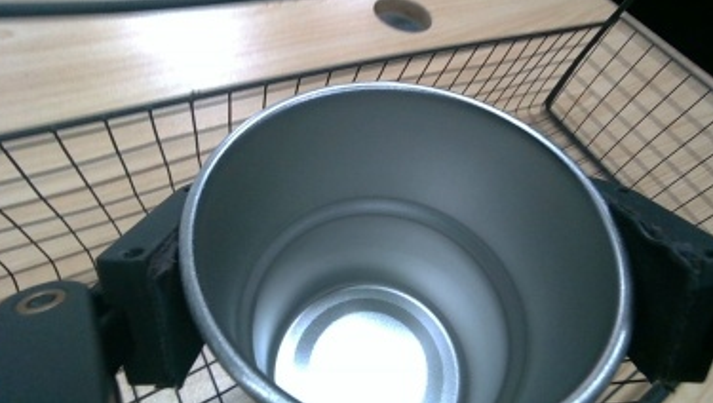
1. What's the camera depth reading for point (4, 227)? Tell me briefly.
Its depth is about 7.3 in.
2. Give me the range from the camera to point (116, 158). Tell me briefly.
Roughly 8.5 in from the viewpoint.
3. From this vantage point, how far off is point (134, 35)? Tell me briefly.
10.6 in.
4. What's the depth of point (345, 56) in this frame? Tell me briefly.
Around 11.6 in.
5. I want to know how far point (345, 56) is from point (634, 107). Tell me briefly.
9.1 in
